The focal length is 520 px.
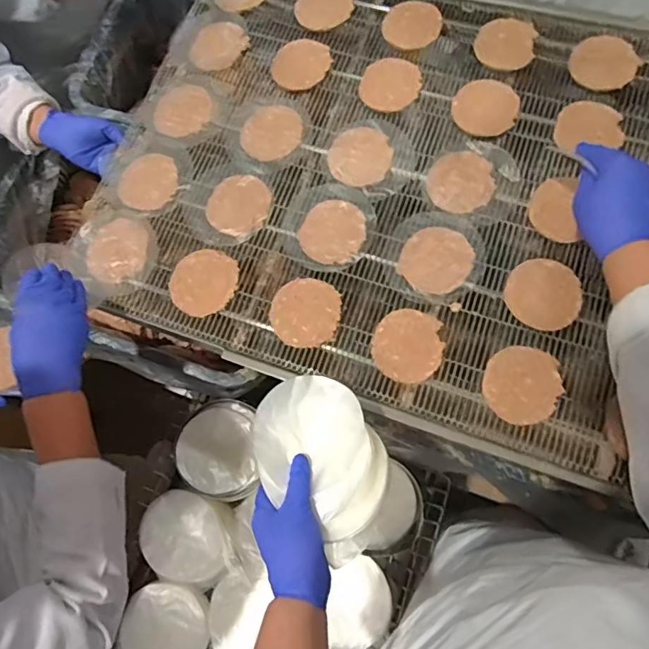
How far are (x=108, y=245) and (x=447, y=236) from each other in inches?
17.53

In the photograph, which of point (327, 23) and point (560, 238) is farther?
point (327, 23)

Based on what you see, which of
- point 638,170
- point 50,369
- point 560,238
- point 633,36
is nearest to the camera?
point 638,170

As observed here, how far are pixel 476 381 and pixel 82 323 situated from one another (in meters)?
0.47

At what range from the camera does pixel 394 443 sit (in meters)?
0.75

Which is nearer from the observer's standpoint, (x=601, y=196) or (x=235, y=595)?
(x=601, y=196)

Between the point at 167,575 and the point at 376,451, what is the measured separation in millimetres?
469

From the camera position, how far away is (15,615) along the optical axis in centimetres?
45.6

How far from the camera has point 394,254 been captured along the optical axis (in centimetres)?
65.4

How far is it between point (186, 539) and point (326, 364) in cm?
39.1

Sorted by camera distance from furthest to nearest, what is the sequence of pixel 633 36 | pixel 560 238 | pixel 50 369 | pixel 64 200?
pixel 64 200, pixel 633 36, pixel 560 238, pixel 50 369

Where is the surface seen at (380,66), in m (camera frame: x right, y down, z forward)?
(0.079, -0.364, 0.723)

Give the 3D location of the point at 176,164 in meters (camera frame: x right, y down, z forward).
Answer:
(-0.204, -0.221, 0.709)

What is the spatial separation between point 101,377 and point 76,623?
45.94 inches

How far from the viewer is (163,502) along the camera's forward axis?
0.81 m

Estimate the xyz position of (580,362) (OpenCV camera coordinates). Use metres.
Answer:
(0.291, 0.043, 0.590)

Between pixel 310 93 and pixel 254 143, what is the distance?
110 millimetres

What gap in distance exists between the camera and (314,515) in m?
0.51

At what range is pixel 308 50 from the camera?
0.74 metres

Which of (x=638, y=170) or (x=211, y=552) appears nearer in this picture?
(x=638, y=170)

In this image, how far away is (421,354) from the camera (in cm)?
60.8

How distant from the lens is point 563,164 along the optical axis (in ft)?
2.15

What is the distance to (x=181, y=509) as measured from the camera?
2.633 ft
